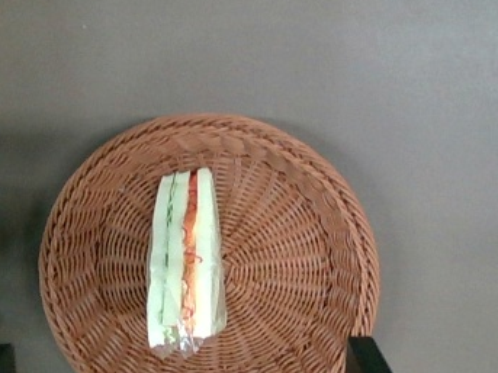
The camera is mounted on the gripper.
**Suppose the right arm holds the basket located at (283,283) and the left arm holds the sandwich, each across its width. Which arm has its fingers farther apart, right arm or left arm? Format: JSON**
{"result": "right arm"}

**Would a photo of the sandwich taken from the same distance as one of the basket located at (283,283) show it smaller? Format: JSON**
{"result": "yes"}

